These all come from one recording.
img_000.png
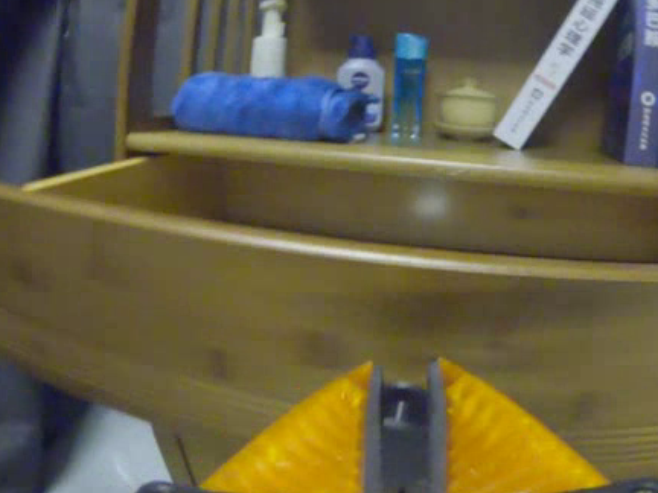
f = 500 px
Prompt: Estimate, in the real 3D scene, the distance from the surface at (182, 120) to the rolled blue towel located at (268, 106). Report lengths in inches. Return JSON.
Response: {"answer_in": 3.5}

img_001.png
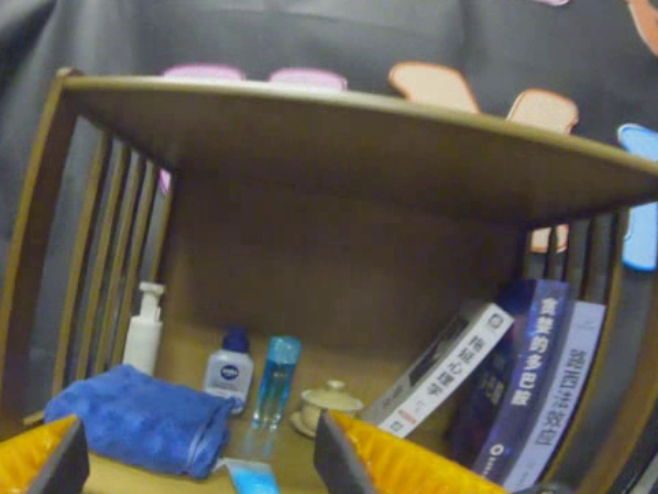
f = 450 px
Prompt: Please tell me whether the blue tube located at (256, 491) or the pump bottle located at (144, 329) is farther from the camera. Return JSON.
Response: {"answer": "pump bottle"}

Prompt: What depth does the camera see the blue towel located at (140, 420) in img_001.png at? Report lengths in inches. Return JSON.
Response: {"answer_in": 13.8}

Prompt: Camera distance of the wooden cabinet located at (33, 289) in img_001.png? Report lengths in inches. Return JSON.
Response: {"answer_in": 12.3}

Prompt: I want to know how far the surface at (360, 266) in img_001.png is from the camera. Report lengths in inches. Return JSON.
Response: {"answer_in": 25.1}

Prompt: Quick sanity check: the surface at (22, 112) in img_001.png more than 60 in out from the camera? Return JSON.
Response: {"answer": false}

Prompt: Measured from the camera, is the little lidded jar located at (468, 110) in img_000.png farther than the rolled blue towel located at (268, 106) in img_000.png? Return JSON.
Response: {"answer": true}

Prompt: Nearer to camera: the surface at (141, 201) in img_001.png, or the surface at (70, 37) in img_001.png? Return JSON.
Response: {"answer": "surface at (141, 201) in img_001.png"}

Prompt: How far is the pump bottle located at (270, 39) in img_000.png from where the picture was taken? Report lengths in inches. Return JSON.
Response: {"answer_in": 23.0}

